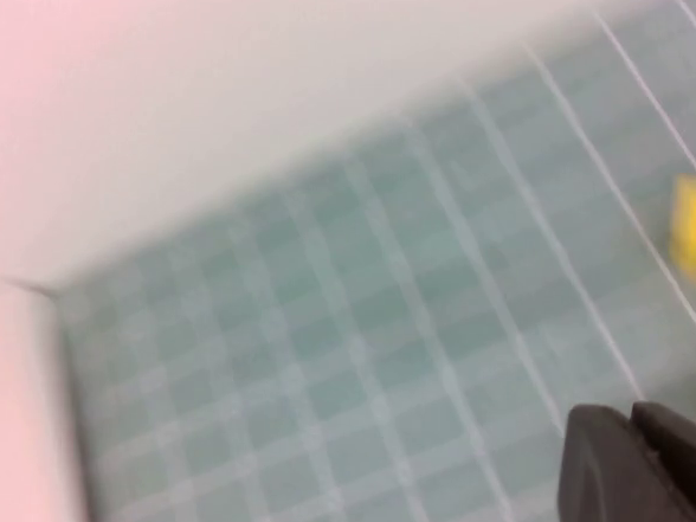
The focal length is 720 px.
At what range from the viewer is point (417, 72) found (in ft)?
1.67

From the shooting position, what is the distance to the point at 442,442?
1.492ft

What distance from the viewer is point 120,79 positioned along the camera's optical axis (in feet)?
1.44

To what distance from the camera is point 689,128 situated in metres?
0.48

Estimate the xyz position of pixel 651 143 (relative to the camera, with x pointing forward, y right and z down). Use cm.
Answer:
(48.8, 20.4, -7.9)

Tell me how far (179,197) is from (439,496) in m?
0.28

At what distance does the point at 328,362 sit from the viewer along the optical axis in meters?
0.50

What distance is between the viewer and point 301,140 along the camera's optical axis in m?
0.53

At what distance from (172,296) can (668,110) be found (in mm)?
383

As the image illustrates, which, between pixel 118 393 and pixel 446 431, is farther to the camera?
pixel 118 393

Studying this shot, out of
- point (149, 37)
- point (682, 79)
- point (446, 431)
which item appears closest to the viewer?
point (149, 37)

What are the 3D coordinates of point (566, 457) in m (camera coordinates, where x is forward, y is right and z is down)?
(0.115, 0.035, 0.031)

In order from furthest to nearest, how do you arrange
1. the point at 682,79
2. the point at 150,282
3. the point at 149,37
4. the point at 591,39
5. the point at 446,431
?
the point at 150,282 > the point at 591,39 > the point at 682,79 > the point at 446,431 > the point at 149,37

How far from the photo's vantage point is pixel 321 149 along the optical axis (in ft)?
1.79

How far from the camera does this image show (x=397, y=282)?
0.51 metres

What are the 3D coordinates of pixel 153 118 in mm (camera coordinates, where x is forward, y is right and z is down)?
(472, -126, -92)

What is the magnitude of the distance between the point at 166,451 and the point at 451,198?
27.2cm

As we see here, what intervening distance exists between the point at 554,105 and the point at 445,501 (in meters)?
0.28

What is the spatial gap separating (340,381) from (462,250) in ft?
0.41

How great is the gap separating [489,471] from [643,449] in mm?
361

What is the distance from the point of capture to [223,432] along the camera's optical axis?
50.3 centimetres

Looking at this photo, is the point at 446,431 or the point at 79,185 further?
the point at 79,185
